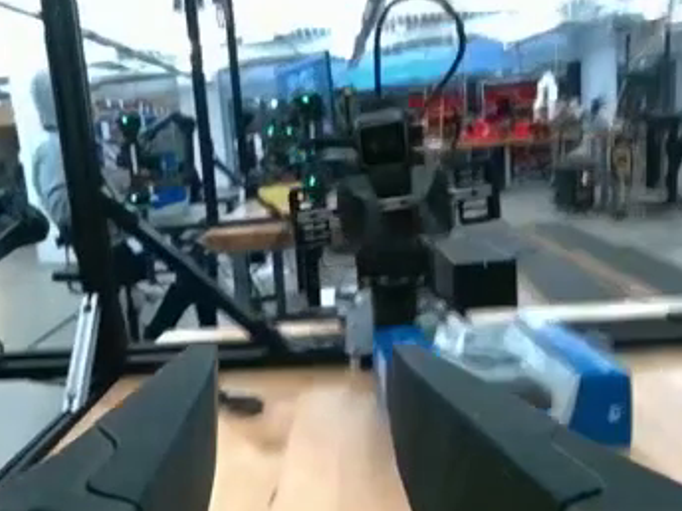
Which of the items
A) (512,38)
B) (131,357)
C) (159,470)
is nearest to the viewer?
(159,470)

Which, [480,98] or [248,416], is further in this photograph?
[480,98]

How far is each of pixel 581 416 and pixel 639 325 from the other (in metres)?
0.296

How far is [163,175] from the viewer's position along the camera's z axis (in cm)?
248.5

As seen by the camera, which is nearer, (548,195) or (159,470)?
(159,470)

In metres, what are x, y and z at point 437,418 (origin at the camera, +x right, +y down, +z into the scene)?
(0.013, 0.022, 0.090)

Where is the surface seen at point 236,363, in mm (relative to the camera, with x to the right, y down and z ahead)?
(-129, 132, 775)

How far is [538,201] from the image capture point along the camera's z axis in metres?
5.751

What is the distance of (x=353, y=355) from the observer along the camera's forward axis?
76.0cm

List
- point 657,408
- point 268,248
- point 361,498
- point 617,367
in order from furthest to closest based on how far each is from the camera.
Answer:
point 268,248 > point 657,408 > point 617,367 > point 361,498

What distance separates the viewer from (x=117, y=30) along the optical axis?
4336mm

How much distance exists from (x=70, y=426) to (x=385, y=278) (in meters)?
0.389

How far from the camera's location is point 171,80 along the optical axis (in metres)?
4.516

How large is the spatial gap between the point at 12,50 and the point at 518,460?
17.625 ft

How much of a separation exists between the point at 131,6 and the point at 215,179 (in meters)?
2.615

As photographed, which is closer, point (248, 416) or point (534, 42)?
point (248, 416)

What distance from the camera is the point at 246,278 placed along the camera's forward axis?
6.758ft

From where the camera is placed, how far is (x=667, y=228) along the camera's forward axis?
5293mm

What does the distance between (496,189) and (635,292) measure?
3.454 metres

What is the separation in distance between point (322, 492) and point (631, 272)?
4043 mm

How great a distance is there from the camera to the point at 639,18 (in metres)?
5.352

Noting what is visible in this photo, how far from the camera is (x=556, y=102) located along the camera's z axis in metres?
5.496

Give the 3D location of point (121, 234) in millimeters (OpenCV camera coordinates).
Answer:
(-286, -27, 811)
